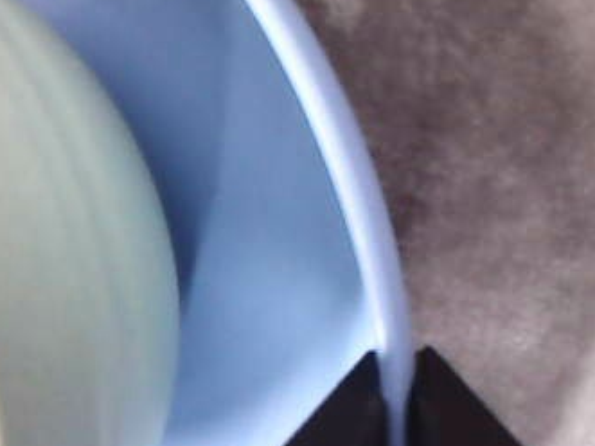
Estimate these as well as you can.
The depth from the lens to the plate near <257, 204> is 6 inches.
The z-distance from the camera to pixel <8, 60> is 5 inches.
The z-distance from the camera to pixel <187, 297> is 6 inches.
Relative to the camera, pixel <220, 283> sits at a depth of 6 inches.
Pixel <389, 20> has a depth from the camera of 5 inches.
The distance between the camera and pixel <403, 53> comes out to 5 inches.
